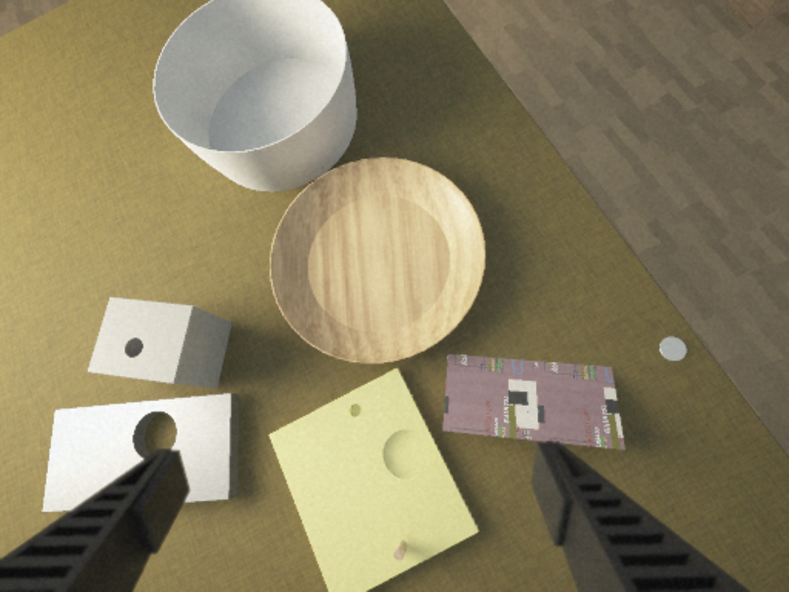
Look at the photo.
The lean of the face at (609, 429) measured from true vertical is 70°.
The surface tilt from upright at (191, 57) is 4°.
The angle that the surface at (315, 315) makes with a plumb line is 62°.
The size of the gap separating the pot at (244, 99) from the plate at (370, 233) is 12 millimetres.
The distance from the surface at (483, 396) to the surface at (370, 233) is 190 millimetres.
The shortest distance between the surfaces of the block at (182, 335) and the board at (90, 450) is 7 millimetres.
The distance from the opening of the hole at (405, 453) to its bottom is 4 millimetres.
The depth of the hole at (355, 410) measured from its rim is 6 millimetres.
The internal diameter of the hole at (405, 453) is 40 millimetres.
